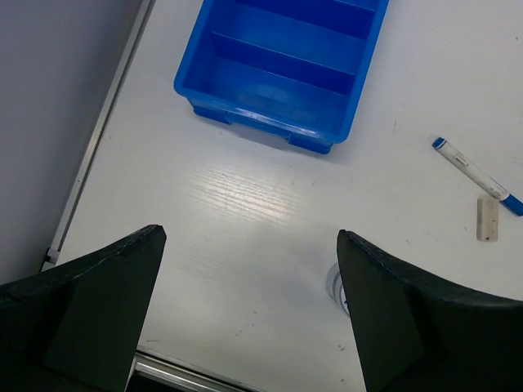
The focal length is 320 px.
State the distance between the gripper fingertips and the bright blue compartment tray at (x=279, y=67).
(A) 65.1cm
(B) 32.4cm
B
